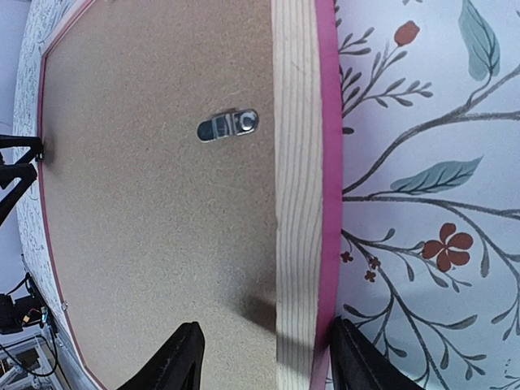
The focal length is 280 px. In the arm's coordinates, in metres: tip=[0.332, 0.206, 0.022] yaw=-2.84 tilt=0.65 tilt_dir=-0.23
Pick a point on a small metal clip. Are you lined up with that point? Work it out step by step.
Small metal clip: at (231, 122)
Spot straight below the gripper: (268, 332)
Gap right in the picture ~ -0.017 m
Gap up in the picture ~ 0.077 m
Picture right, in the arm's axes = (cos(yaw), sin(yaw)) = (cos(-2.84), sin(-2.84)) = (-0.955, -0.297)
Picture up, in the arm's axes = (-sin(yaw), cos(yaw)) = (0.297, -0.955)
Move = gap right * picture right + gap up * picture up = -0.017 * (-0.955, -0.297) + 0.077 * (0.297, -0.955) = (0.039, -0.068) m
Target = tip + move = (0.332, 0.206) + (0.039, -0.068) = (0.371, 0.138) m
Length of the move = sqrt(0.039**2 + (-0.068)**2) = 0.078 m
Lined up (within 0.02 m)? 0.078 >= 0.02, so no
